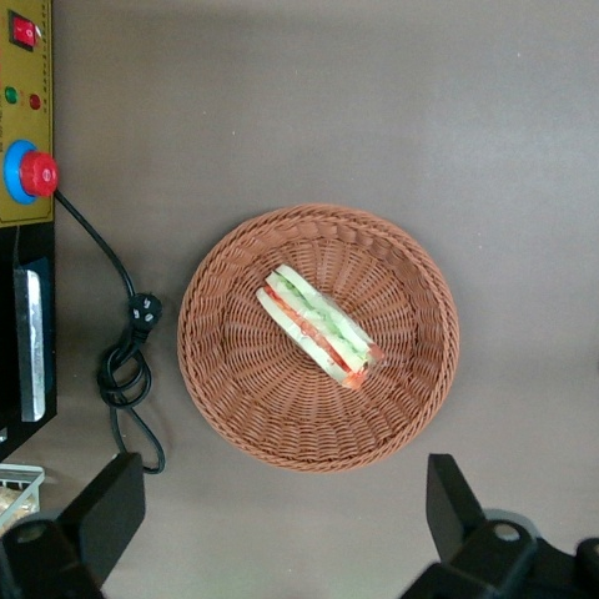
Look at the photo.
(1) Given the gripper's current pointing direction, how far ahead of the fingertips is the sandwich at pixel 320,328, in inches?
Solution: About 11.5 inches, forward only.
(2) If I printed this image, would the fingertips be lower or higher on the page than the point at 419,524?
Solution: In the image, the fingertips appear higher than the point at 419,524.
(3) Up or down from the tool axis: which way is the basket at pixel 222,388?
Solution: Move the gripper down.
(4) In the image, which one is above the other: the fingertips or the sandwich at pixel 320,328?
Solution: The sandwich at pixel 320,328 appears above the fingertips in the image.
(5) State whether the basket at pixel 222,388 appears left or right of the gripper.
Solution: From what I can see, left.
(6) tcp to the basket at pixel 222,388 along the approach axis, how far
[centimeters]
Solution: The basket at pixel 222,388: 37.1 centimeters.
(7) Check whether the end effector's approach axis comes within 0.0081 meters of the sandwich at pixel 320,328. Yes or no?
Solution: No
